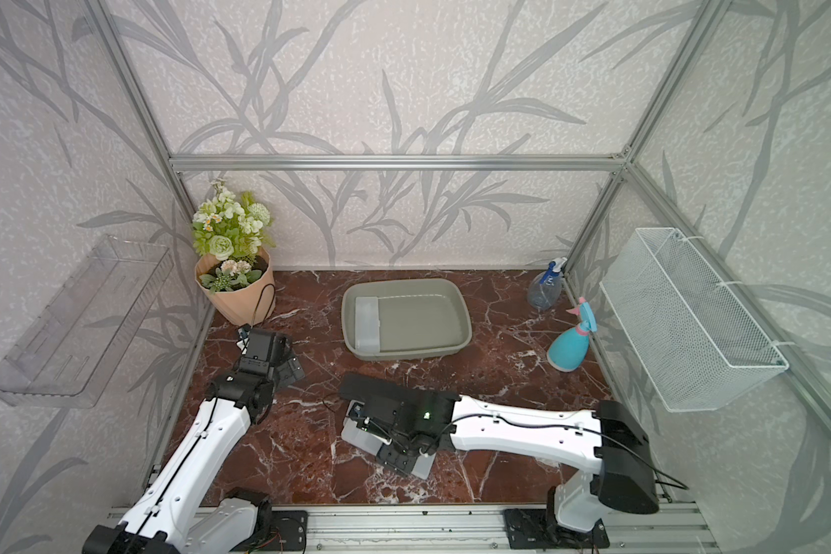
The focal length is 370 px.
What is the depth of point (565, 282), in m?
1.244
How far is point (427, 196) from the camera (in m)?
1.075
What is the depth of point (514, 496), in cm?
79.8
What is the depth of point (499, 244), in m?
1.211
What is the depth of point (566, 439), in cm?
44.9
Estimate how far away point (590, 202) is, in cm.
108.6
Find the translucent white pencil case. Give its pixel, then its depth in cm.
(366, 323), 106.6 cm
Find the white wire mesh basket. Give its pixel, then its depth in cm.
(685, 343), 78.8 cm
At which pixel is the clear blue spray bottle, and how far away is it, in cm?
(544, 293), 114.9 cm
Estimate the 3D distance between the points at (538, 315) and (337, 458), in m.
0.722
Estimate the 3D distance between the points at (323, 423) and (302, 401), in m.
0.083
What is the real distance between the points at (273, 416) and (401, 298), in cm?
50.6
